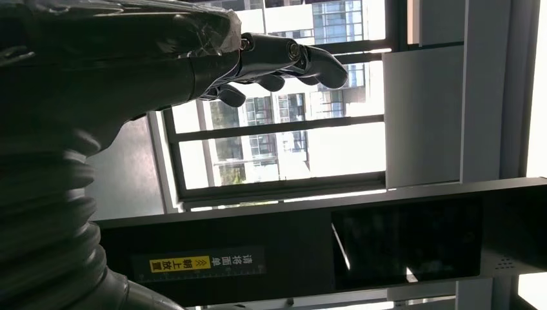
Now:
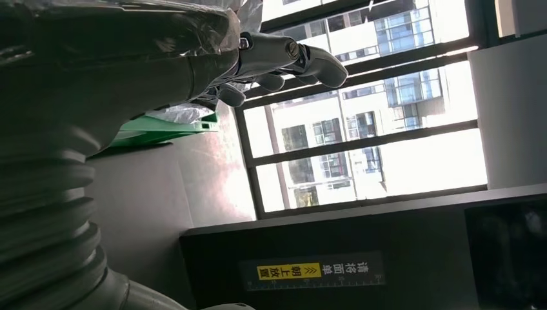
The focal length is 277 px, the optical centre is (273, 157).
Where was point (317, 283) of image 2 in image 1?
[206, 274]
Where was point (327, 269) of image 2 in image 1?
[216, 261]
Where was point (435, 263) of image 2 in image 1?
[306, 255]
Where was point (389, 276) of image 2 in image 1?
[269, 266]
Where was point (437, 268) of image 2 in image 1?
[307, 259]
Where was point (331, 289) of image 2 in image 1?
[219, 278]
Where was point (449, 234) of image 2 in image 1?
[319, 232]
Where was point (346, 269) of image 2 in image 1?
[232, 261]
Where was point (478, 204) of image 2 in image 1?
[342, 208]
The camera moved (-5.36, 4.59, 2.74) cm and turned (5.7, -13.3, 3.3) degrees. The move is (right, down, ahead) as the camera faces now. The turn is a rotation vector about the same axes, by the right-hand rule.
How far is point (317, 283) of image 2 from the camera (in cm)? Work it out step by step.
Match in image 1: (206, 274)
Lens distortion: small
Without the rotation = (206, 274) rotated by (-5.7, 13.3, -3.3) degrees = (278, 306)
Shift in x = 278 - 317 = -39 px
Pixels from centre = 278 - 273 = 5 px
Depth = (focal length * move right - pixels from centre * move ahead) / shift = (277 * (-5.36) - 5 * 2.74) / (-39) = (-1484.72 - 13.7) / (-39) = -1498.42 / (-39) = 38.4 cm
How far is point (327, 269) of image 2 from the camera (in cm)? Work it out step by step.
Match in image 1: (216, 261)
Lens distortion: small
Without the rotation = (216, 261) rotated by (-5.7, 13.3, -3.3) degrees = (287, 293)
Shift in x = 287 - 327 = -40 px
Pixels from centre = 287 - 273 = 14 px
Depth = (focal length * move right - pixels from centre * move ahead) / shift = (277 * (-5.36) - 14 * 2.74) / (-40) = (-1484.72 - 38.36) / (-40) = -1523.08 / (-40) = 38.1 cm
